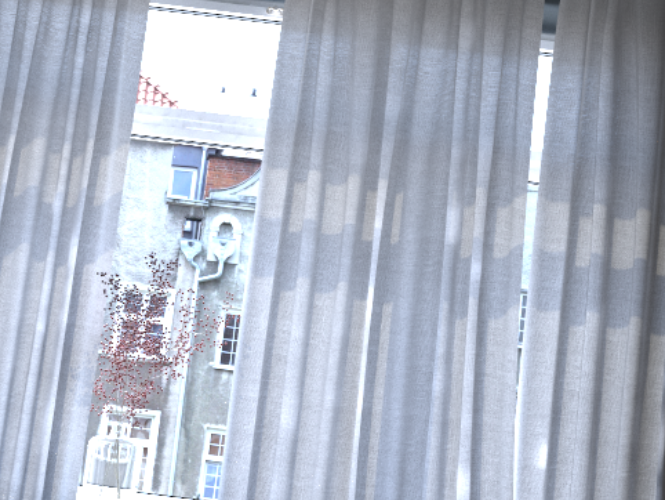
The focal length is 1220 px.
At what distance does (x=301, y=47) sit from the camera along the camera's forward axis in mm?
4036

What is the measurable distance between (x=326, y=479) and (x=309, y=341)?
427 millimetres

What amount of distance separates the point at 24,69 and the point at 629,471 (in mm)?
2302

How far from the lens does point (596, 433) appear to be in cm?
376

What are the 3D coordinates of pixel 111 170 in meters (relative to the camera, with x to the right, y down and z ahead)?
(-0.71, -0.25, 3.89)

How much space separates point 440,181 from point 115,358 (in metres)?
1.19

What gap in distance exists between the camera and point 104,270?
3846 millimetres

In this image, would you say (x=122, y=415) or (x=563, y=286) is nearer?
(x=563, y=286)

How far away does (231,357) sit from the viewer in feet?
13.7

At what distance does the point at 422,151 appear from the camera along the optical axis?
3.98 m

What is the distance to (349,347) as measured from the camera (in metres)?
3.77

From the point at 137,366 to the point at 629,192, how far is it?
1.72 metres

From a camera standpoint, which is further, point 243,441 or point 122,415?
point 122,415

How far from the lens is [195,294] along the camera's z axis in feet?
13.9

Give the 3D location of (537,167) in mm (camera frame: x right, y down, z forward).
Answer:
(717, -285, 4366)

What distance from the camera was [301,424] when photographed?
146 inches

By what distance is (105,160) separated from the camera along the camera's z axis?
3.88 meters

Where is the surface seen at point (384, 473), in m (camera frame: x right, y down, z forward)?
(0.16, 0.68, 3.71)

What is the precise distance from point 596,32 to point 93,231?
173 cm

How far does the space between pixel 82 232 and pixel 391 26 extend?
1.19m

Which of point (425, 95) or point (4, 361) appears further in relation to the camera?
point (425, 95)
